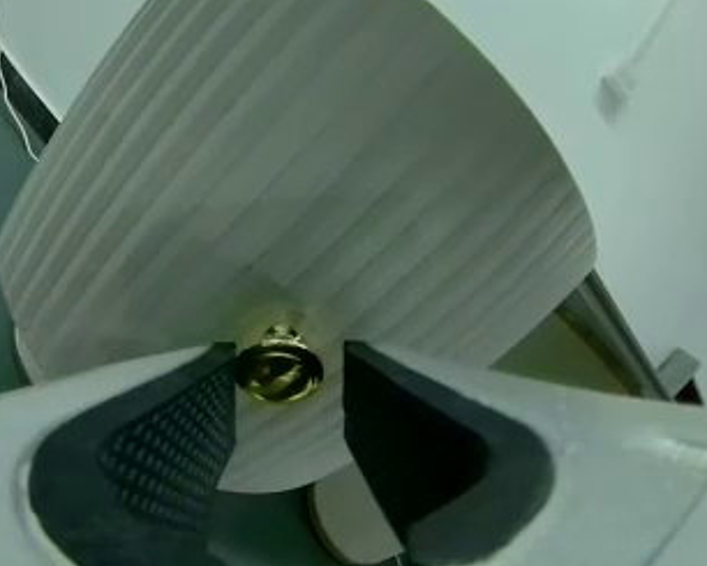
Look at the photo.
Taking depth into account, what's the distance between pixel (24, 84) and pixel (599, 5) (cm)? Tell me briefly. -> About 191.3 centimeters, straight-line.
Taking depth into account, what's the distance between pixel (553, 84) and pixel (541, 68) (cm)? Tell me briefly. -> About 6.0 centimeters, straight-line.
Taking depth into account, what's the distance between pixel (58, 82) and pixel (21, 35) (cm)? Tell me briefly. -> About 26.4 centimeters, straight-line.
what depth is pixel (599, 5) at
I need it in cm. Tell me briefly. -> Approximately 73.8 centimeters.
